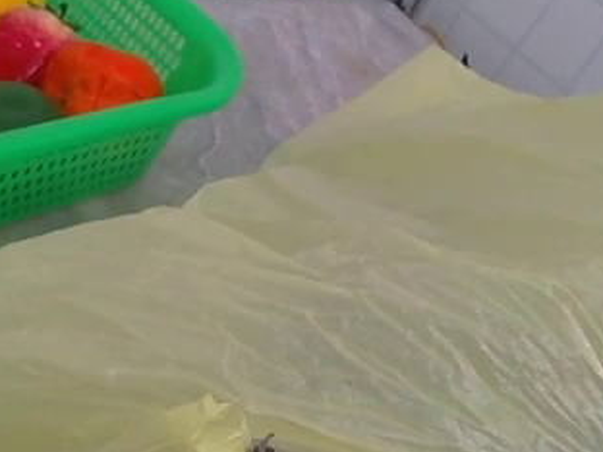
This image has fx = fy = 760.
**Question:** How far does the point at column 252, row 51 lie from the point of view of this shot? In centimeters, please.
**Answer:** Approx. 67.1 centimeters.

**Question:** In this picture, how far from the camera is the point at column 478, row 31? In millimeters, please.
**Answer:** Approx. 897 millimeters.

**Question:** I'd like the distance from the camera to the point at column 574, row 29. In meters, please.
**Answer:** Approx. 0.816 meters.

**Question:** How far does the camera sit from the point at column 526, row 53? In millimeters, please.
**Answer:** Approx. 859 millimeters.

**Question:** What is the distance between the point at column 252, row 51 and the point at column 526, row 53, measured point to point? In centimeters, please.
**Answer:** Approx. 34.7 centimeters.

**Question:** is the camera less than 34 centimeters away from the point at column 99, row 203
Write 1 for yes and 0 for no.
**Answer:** 0

